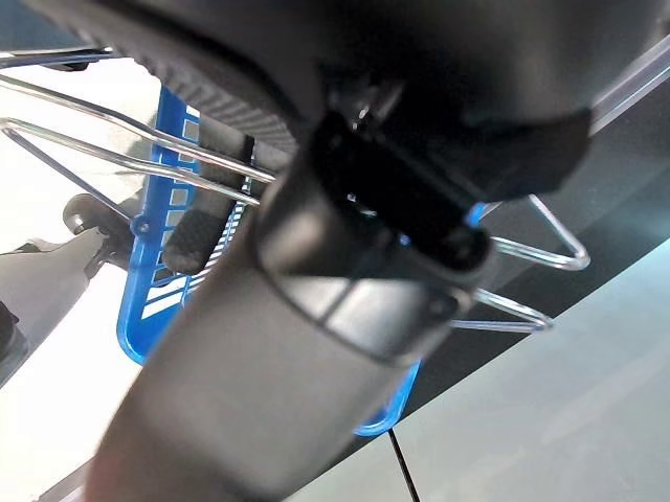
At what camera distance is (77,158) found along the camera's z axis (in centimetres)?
39.4

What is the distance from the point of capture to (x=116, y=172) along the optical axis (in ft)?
1.34

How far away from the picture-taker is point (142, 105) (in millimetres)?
388

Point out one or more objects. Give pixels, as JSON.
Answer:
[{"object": "handle wires", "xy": [127, 157]}]

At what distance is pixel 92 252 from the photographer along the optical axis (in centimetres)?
42.6

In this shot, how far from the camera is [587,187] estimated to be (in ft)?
1.38

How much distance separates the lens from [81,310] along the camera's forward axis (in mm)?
477

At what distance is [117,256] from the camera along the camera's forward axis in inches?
17.66
